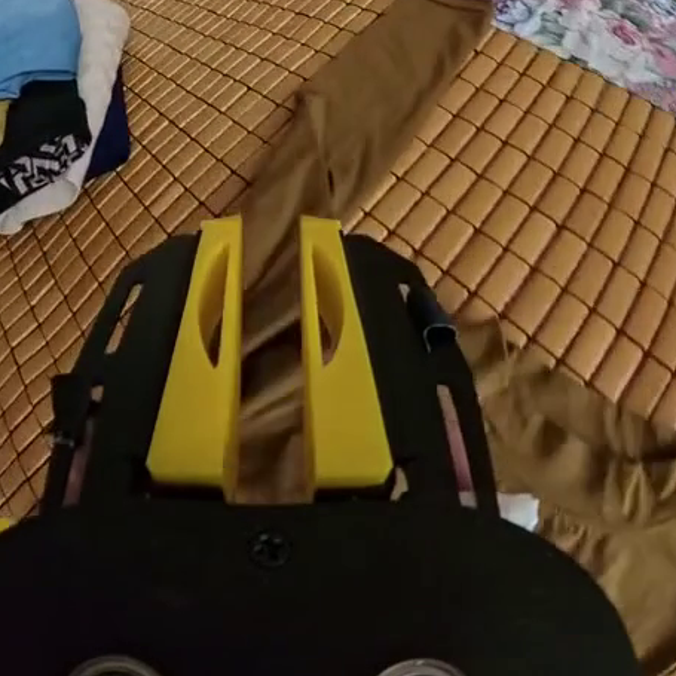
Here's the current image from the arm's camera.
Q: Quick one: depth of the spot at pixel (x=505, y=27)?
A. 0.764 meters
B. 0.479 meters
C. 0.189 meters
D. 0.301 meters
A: D
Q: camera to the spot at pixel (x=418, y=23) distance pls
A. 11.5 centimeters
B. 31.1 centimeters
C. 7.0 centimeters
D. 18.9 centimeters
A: B
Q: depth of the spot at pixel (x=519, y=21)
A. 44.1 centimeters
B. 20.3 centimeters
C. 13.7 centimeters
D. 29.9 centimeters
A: D
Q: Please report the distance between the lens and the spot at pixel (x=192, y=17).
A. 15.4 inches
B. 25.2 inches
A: A
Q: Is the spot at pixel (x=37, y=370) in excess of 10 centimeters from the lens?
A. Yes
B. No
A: A
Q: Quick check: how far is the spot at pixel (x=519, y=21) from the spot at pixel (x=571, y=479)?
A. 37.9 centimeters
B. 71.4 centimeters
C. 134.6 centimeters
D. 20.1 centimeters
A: A
